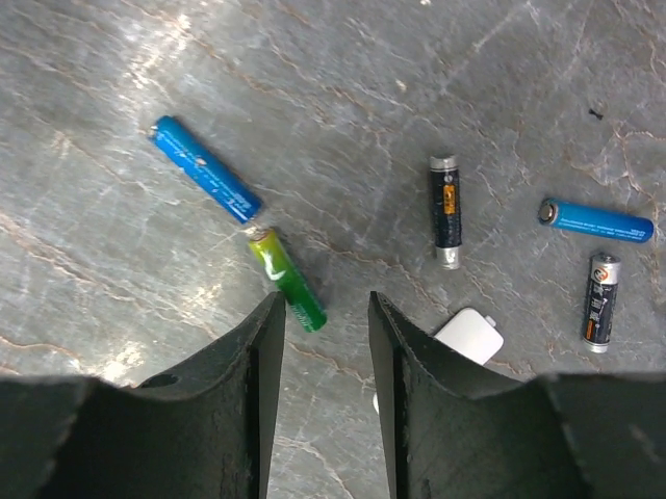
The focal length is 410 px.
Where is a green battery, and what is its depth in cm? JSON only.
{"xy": [266, 248], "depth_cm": 14.6}
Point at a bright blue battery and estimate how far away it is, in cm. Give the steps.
Location: (170, 135)
Opposite edges: (155, 122), (253, 215)
Span in the image = sqrt((253 - 155)^2 + (215 - 122)^2) = 135 px
Real span ≈ 4.2 cm
Distance = focal length * real span / span in the image = 410 * 4.2 / 135 = 12.8 cm
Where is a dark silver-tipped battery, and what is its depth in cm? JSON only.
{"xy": [605, 269], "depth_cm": 15.9}
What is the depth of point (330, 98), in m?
0.137
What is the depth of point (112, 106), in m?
0.132
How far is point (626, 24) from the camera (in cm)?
13.6
